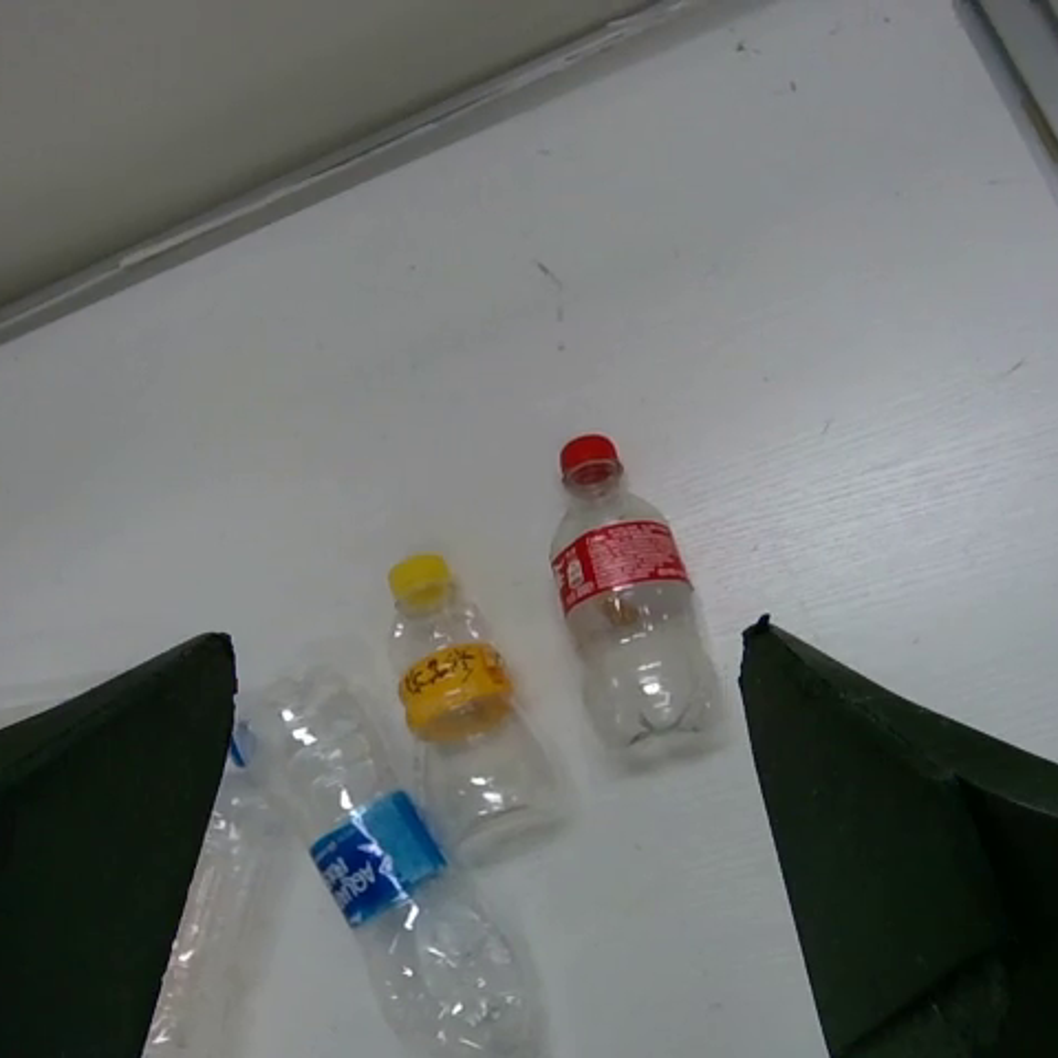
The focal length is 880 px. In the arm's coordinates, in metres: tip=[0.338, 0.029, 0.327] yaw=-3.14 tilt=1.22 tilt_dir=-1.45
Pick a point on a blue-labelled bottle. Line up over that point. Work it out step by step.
Blue-labelled bottle: at (452, 981)
Spot straight below the gripper: (707, 767)
Error right in the picture ≈ -0.132 m
Error up in the picture ≈ -0.100 m
Picture right, in the arm's axes = (cos(yaw), sin(yaw)) = (cos(-3.14), sin(-3.14)) = (-1.000, -0.002)
Picture up, in the arm's axes = (-sin(yaw), cos(yaw)) = (0.002, -1.000)
Move = error right × picture right + error up × picture up = -0.132 × (-1.000, -0.002) + (-0.100) × (0.002, -1.000) = (0.132, 0.100) m
New position = tip + move = (0.338, 0.029) + (0.132, 0.100) = (0.470, 0.129) m
Length of the move = √(0.132² + 0.100²) = 0.166 m
Lined up already (within 0.02 m)? 0.166 ≥ 0.02, so no
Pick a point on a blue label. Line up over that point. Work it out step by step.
Blue label: at (373, 860)
Spot straight below the gripper: (707, 767)
Error right in the picture ≈ -0.148 m
Error up in the picture ≈ -0.042 m
Picture right, in the arm's axes = (cos(yaw), sin(yaw)) = (cos(-3.14), sin(-3.14)) = (-1.000, -0.002)
Picture up, in the arm's axes = (-sin(yaw), cos(yaw)) = (0.002, -1.000)
Move = error right × picture right + error up × picture up = -0.148 × (-1.000, -0.002) + (-0.042) × (0.002, -1.000) = (0.148, 0.042) m
New position = tip + move = (0.338, 0.029) + (0.148, 0.042) = (0.486, 0.071) m
Length of the move = √(0.148² + 0.042²) = 0.154 m
Lined up already (within 0.02 m)? 0.154 ≥ 0.02, so no
